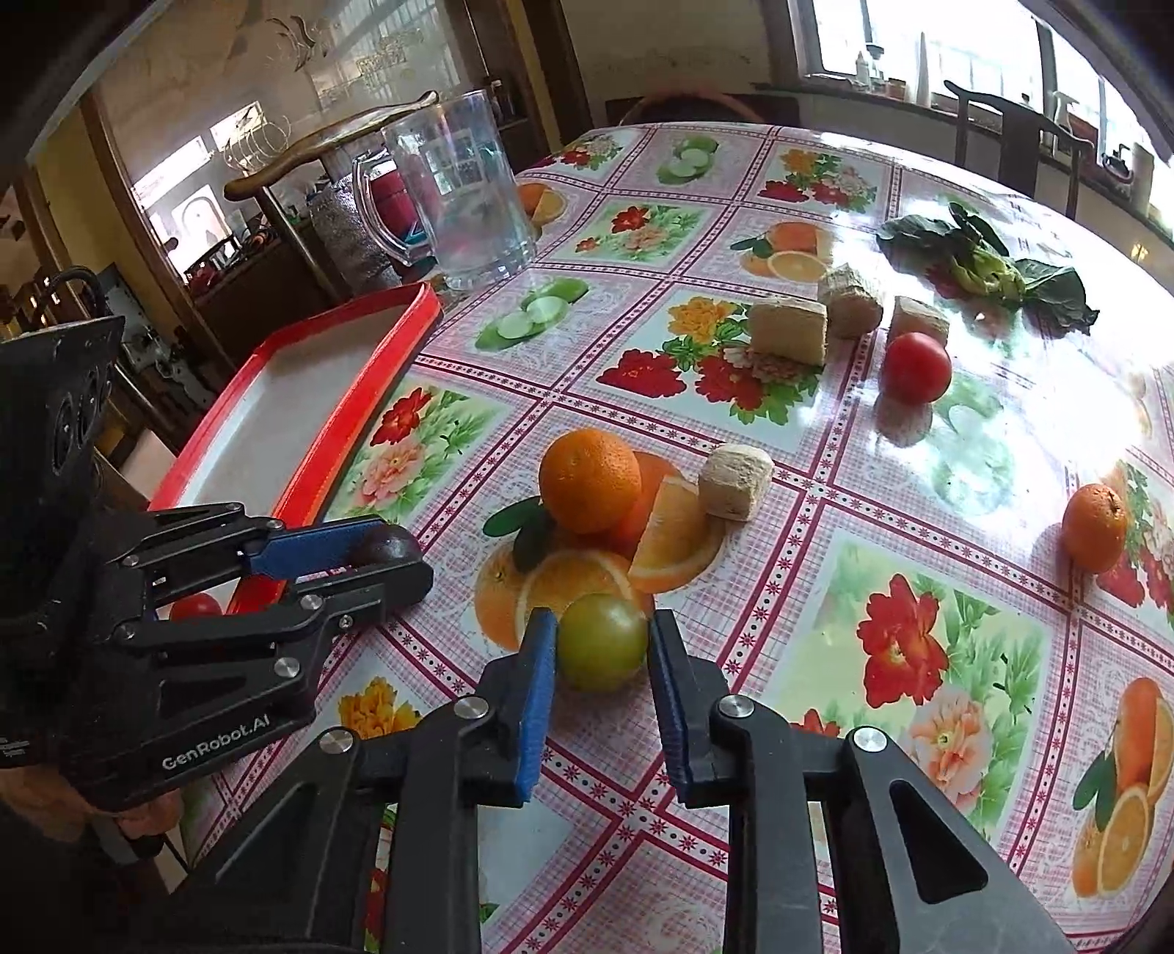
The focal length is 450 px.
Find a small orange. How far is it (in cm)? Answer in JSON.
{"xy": [588, 475], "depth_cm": 13.9}
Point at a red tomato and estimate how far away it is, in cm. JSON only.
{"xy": [915, 369], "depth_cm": 14.7}
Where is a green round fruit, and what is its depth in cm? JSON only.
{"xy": [601, 643], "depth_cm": 11.2}
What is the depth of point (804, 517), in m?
0.143
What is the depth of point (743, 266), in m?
0.245
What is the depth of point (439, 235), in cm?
27.7
